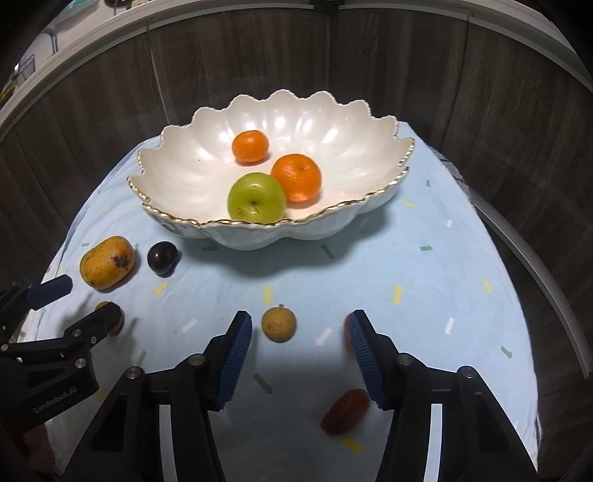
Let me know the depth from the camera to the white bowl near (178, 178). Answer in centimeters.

It's roughly 22.5 centimeters from the lens.

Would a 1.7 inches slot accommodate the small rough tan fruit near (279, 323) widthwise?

yes

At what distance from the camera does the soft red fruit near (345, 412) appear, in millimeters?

It's 102 millimeters away.

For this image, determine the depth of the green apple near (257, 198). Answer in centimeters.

It's about 16.1 centimeters away.

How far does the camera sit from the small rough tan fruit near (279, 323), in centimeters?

Looks like 13.2 centimeters.

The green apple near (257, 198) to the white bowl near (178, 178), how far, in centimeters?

It comes to 13.4 centimeters.

